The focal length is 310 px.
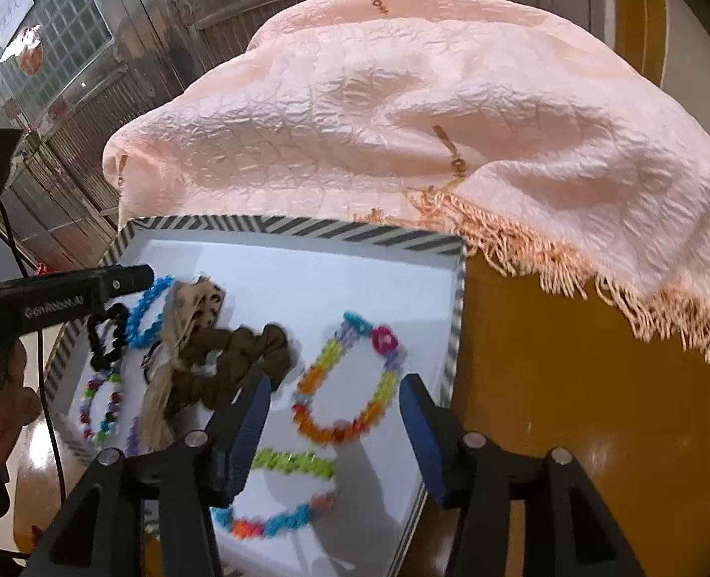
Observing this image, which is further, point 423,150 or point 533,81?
point 423,150

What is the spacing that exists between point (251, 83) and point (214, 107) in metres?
0.04

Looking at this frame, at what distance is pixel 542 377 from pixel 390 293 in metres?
0.12

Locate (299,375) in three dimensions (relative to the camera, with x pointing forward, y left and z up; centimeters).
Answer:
(18.5, 3.4, -5.4)

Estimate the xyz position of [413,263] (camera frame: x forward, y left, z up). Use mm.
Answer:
(213, -41, 17)

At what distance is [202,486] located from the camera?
57 millimetres

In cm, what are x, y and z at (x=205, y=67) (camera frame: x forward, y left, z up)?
(44.6, 28.8, 45.1)

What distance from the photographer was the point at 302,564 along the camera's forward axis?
0.12 m

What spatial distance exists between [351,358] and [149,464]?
137 millimetres

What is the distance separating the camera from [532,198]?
21.2 cm

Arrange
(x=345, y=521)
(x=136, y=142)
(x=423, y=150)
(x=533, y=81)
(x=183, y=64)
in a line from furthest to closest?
(x=183, y=64) → (x=136, y=142) → (x=423, y=150) → (x=533, y=81) → (x=345, y=521)

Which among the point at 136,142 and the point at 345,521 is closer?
the point at 345,521

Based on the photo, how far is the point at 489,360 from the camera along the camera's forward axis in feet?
0.57

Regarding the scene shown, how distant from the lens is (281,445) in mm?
162

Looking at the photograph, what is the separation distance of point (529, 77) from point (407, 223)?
0.517 feet

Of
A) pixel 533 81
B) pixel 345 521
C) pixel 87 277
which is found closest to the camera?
pixel 87 277

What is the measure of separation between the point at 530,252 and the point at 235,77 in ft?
0.99

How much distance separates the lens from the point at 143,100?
0.51 m

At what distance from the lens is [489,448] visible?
0.231ft

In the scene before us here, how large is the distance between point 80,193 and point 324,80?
4.066ft

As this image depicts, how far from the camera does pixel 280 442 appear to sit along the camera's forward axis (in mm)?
163

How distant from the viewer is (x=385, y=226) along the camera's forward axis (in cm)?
19.3

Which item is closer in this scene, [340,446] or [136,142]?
[340,446]
